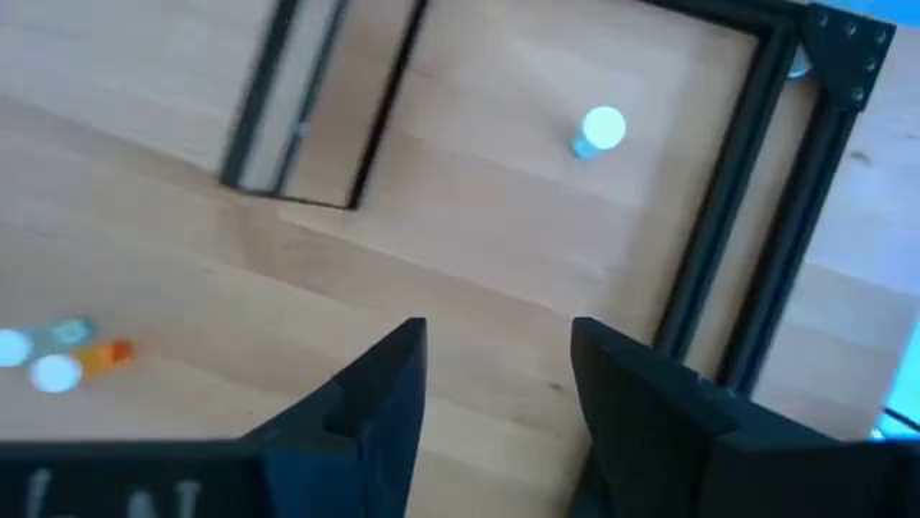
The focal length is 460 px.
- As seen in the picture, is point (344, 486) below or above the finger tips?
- Point (344, 486) appears below the finger tips in the picture.
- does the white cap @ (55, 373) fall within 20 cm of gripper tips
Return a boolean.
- False
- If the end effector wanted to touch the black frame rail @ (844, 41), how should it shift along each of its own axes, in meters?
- The fingertips will meet the black frame rail @ (844, 41) after a gripper-frame move of 0.261 m right, 0.084 m up and 0.257 m forward.
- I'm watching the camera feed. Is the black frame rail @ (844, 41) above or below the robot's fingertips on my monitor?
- The black frame rail @ (844, 41) appears above the robot's fingertips in the frame.
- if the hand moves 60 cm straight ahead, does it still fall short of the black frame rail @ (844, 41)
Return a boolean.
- False
